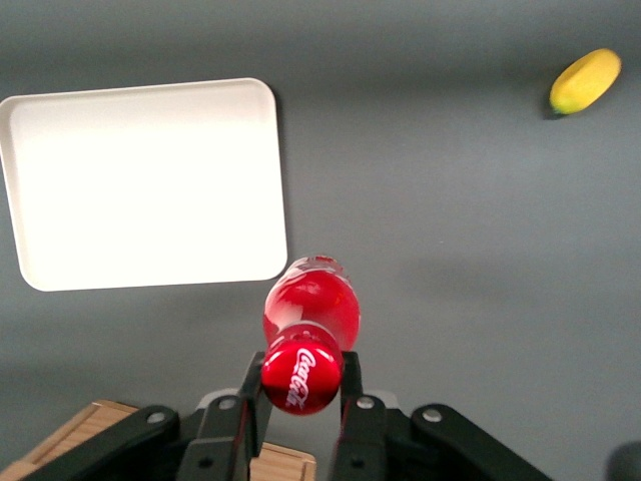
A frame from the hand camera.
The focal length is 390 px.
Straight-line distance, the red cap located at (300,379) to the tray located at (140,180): 19.1 inches.
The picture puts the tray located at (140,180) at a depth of 20.7 inches.
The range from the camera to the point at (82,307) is 21.7 inches.
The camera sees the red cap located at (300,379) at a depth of 4.9 inches.
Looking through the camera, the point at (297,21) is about 19.4 inches away.
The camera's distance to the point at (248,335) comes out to 21.7 inches.
